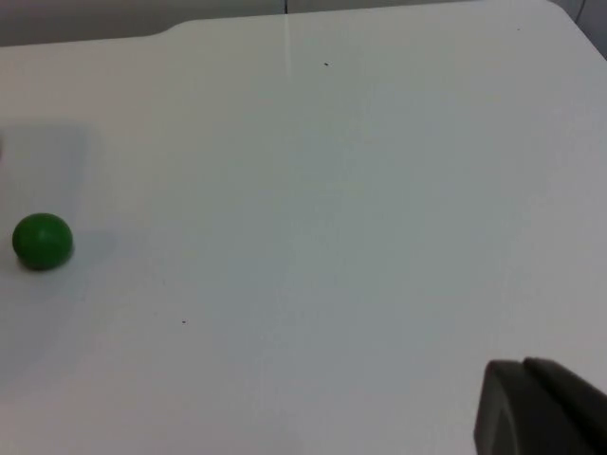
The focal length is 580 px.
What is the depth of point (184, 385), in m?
0.42
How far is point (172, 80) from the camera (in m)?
0.66
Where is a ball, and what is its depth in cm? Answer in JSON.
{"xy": [44, 241], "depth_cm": 46.6}
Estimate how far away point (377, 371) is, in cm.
42.6
